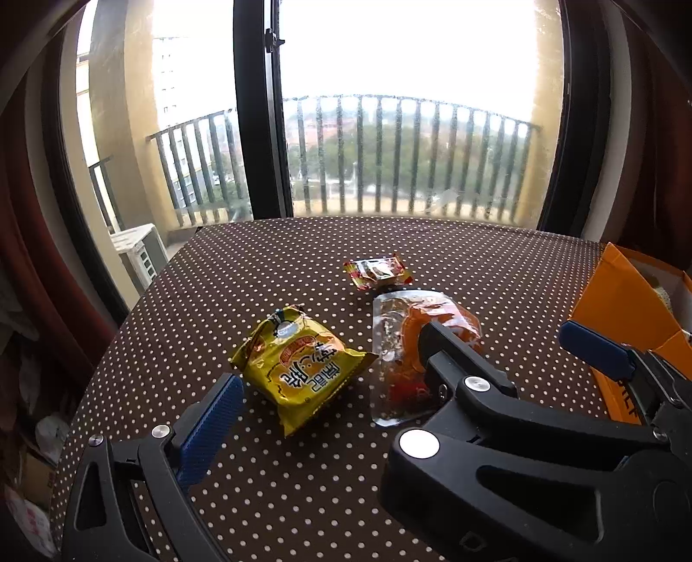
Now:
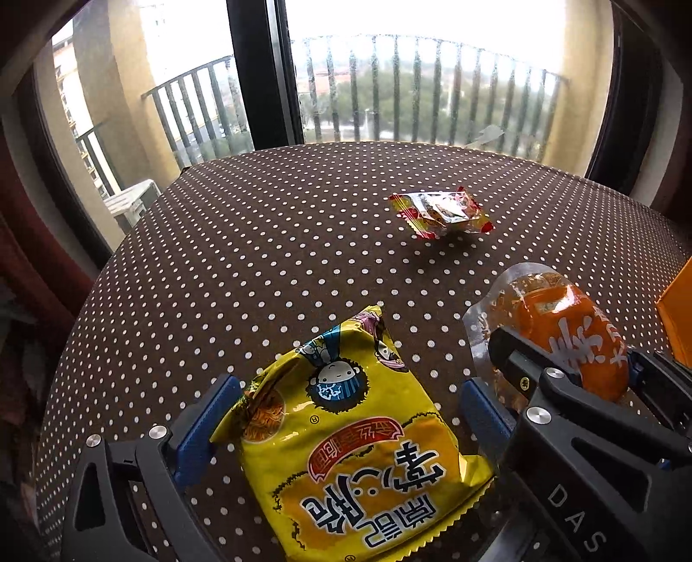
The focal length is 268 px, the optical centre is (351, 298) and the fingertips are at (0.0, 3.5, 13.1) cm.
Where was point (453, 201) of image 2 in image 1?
[385, 265]
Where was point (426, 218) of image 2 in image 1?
[364, 277]
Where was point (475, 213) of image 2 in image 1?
[400, 271]
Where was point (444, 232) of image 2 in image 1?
[376, 286]
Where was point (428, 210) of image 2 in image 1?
[367, 272]
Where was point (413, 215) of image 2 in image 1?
[357, 275]
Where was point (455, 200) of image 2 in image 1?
[387, 264]
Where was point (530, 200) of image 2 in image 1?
[455, 256]
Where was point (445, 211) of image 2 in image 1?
[378, 272]
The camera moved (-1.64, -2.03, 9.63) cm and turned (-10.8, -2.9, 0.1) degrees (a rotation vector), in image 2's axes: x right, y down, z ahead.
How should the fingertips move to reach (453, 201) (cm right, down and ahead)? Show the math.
Match in image 1: (385, 265)
Lens distortion: too large to triangulate
Estimated depth ≈ 14.4 cm
Right of the camera ≈ 6.1 cm
Down from the camera ≈ -5.8 cm
Offset = (right, down, depth) - fingertips = (6.1, -5.8, 14.4) - (0.0, 3.5, 13.1) = (6.1, -9.3, 1.3) cm
Would the fingertips close on that exact spot? no
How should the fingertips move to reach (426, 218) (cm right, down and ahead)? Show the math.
Match in image 1: (364, 277)
Lens distortion: small
Without the rotation = (364, 277) rotated by (10.8, 2.9, -0.1) degrees = (378, 225)
Parallax in x = 378 - 426 = -48 px
Pixels from centre = 378 - 351 = 27 px
Depth = (focal length * move right - pixels from centre * move ahead) / parallax = (268 * (-1.64) - 27 * 9.63) / (-48) = (-439.52 - 260.01) / (-48) = -699.53 / (-48) = 14.6 cm
Right of the camera ≈ 4.3 cm
Down from the camera ≈ -4.6 cm
Offset = (right, down, depth) - fingertips = (4.3, -4.6, 14.6) - (0.0, 3.5, 13.1) = (4.3, -8.1, 1.5) cm
Would the fingertips close on that exact spot? no
